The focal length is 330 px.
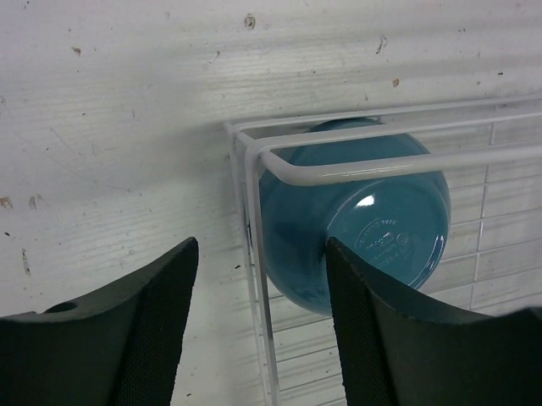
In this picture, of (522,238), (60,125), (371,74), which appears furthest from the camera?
(522,238)

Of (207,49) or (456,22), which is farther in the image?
(456,22)

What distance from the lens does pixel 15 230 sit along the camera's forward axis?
20.1cm

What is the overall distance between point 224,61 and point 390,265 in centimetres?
15.2

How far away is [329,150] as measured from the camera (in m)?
0.154

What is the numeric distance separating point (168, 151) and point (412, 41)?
0.592 ft

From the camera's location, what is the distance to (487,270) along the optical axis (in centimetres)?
31.0

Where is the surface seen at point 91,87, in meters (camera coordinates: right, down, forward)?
(-0.106, -0.068, 0.188)

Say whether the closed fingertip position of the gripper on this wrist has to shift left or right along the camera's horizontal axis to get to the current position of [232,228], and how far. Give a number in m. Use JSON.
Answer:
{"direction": "left", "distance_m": 0.023}

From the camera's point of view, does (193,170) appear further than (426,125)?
No

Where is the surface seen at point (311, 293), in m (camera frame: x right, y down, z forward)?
(0.017, 0.043, 0.163)

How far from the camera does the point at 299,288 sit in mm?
164

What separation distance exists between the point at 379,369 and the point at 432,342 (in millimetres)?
30

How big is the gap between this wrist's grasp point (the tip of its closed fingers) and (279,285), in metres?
0.029

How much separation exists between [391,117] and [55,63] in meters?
0.214

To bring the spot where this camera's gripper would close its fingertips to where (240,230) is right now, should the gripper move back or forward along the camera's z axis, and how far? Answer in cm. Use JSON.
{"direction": "forward", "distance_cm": 8.9}

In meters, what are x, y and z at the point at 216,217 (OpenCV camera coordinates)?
(-0.042, 0.008, 0.230)

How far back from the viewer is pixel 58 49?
178mm

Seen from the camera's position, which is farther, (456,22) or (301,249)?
(456,22)

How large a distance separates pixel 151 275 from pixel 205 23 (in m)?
0.157

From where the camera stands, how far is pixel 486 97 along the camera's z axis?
0.252 metres

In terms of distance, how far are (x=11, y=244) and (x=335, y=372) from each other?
27.5 cm

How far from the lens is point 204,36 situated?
19.4 cm

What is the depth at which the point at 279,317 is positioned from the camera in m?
0.269

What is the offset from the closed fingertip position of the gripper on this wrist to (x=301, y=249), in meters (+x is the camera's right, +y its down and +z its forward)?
(0.020, -0.004, 0.006)

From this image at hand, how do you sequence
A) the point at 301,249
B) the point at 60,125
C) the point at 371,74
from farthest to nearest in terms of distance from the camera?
the point at 371,74
the point at 60,125
the point at 301,249

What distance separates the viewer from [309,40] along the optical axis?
20.8cm
